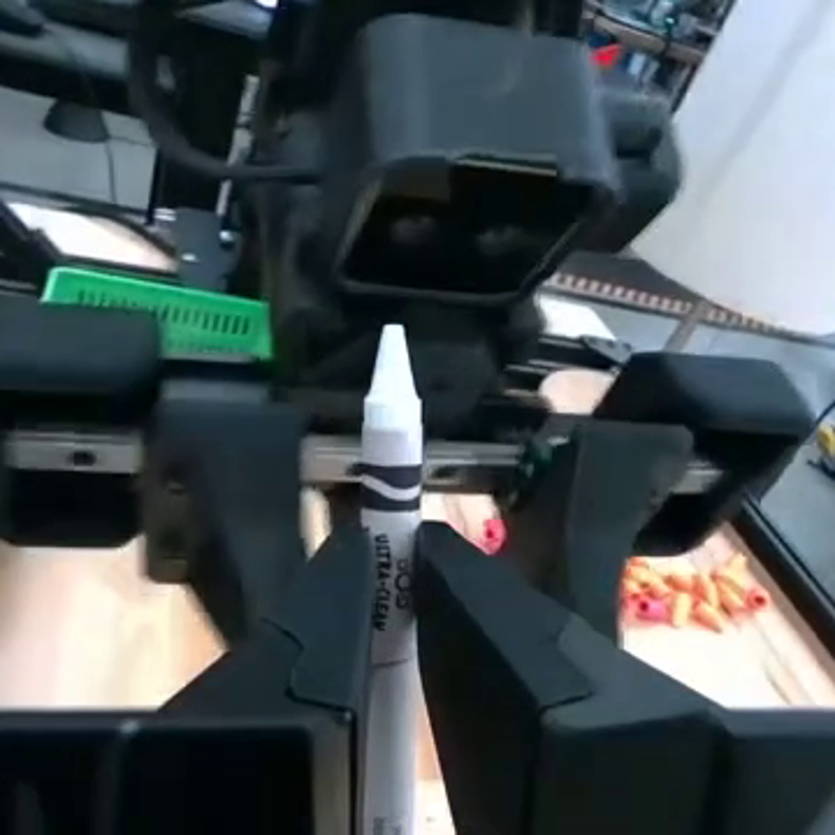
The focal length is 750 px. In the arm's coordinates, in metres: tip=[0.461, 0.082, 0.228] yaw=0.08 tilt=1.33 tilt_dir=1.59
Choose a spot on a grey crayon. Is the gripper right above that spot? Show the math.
Grey crayon: pixel (390, 499)
Spot straight below the gripper: (404, 549)
Offset right in the picture ≈ -0.005 m
Offset up in the picture ≈ -0.001 m
Picture right, in the arm's axes = (cos(yaw), sin(yaw)) = (cos(0.08), sin(0.08)) = (0.997, 0.080)
Picture up, in the arm's axes = (-sin(yaw), cos(yaw)) = (-0.080, 0.997)
Move = offset right * picture right + offset up * picture up = -0.005 * (0.997, 0.080) + (-0.001) * (-0.080, 0.997) = (-0.005, -0.001) m
New position = tip + move = (0.461, 0.082) + (-0.005, -0.001) = (0.456, 0.081) m
Distance to move = sqrt((-0.005)^2 + (-0.001)^2) = 0.005 m
Lined up (within 0.02 m)? 0.005 < 0.02, so yes
